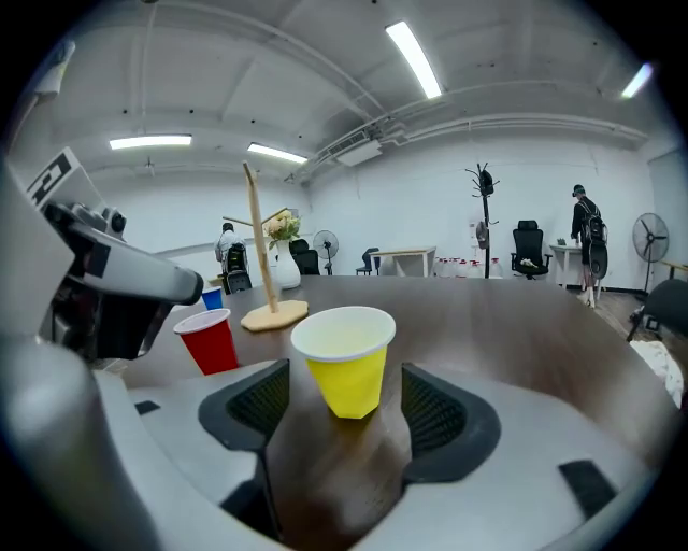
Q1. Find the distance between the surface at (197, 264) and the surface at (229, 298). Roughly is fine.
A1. 125 in.

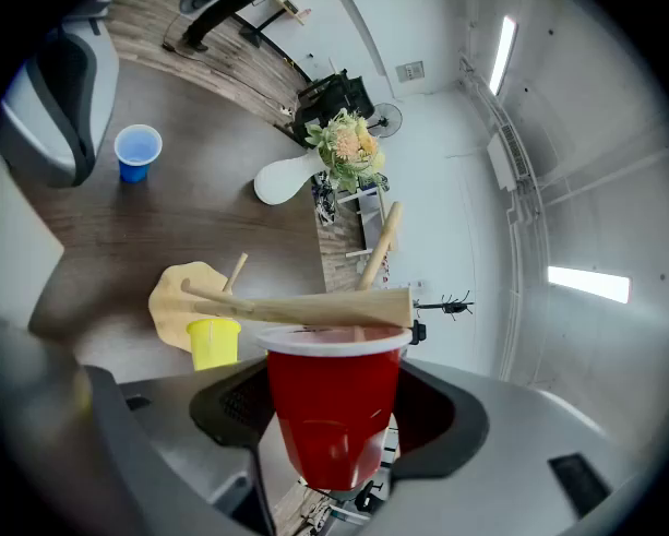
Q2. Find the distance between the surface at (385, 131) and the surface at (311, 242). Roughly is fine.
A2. 140 in.

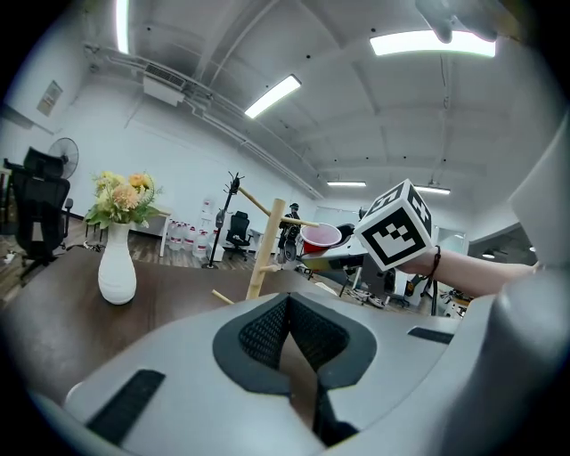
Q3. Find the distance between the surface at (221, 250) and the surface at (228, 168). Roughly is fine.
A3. 79 in.

